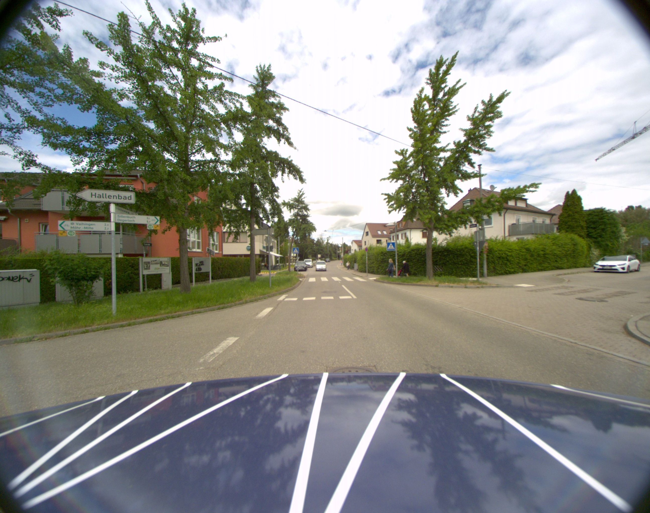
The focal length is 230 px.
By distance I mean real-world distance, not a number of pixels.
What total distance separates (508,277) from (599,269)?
31.9ft

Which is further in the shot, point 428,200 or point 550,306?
point 428,200

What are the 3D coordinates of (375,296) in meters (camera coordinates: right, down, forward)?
(2.25, 1.69, 10.39)

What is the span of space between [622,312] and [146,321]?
14.2 metres

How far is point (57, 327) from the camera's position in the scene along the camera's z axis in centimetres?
551

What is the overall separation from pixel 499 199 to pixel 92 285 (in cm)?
1959

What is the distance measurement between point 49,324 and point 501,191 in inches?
797

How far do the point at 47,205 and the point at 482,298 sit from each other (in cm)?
2478

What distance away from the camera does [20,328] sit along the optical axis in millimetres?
5420

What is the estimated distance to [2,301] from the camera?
23.0ft

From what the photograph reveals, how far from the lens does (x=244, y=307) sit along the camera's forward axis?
340 inches

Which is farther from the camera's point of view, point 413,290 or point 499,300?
point 413,290

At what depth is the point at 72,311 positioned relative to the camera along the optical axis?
264 inches

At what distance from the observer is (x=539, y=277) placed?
16104mm

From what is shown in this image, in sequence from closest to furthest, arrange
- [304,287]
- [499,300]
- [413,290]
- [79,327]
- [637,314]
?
[79,327]
[637,314]
[499,300]
[413,290]
[304,287]

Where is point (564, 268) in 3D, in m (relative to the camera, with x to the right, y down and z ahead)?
(22.65, 0.90, 21.71)

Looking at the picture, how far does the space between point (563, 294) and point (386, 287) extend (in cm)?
802

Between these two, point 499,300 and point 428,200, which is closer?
point 499,300

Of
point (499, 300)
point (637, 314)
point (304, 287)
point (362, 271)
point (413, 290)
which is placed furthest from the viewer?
point (362, 271)

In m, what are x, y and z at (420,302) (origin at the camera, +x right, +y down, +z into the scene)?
(3.67, 1.70, 8.93)

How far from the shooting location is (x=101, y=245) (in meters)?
14.1

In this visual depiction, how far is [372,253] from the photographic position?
24.8 metres

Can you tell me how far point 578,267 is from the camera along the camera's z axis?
23.0m
